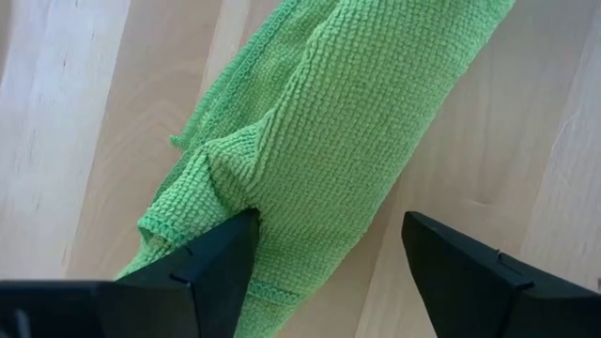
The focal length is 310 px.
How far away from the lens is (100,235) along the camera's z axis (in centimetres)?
14.6

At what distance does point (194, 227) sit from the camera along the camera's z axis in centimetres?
9.6

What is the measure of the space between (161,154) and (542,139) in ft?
0.505

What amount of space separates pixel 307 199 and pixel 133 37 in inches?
4.56

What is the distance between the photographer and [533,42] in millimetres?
108

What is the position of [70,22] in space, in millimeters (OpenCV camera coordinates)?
(-114, -74, 148)

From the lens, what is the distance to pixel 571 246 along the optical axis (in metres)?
0.106

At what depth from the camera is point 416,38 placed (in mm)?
88

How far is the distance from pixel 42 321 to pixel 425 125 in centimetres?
10.0

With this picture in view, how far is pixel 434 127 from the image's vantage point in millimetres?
115

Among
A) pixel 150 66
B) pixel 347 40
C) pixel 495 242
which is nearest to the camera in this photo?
pixel 347 40

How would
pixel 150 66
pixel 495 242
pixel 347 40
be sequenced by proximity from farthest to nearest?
pixel 150 66 > pixel 495 242 > pixel 347 40

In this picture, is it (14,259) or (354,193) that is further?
(14,259)

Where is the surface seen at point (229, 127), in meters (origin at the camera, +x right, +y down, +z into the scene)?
(-0.029, -0.018, 0.120)

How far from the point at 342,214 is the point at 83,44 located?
5.88 inches

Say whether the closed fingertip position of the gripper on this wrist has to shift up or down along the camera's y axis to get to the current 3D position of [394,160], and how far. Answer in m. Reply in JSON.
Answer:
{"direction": "up", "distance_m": 0.023}

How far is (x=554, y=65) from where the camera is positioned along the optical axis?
0.107m

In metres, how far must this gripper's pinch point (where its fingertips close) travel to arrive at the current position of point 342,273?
0.026

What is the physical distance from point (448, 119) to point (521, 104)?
2.5cm

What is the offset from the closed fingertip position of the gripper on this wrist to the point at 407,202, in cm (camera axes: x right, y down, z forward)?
(3.0, -0.7, 0.8)

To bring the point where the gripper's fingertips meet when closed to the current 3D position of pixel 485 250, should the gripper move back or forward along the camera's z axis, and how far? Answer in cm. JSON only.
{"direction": "back", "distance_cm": 3.5}

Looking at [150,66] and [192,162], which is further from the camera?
[150,66]

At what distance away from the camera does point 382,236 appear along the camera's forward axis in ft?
0.392

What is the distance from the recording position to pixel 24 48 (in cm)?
15.4

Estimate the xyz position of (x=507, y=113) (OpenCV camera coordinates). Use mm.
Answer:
(75, -21, 110)

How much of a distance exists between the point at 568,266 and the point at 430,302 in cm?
6.1

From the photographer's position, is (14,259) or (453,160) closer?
(453,160)
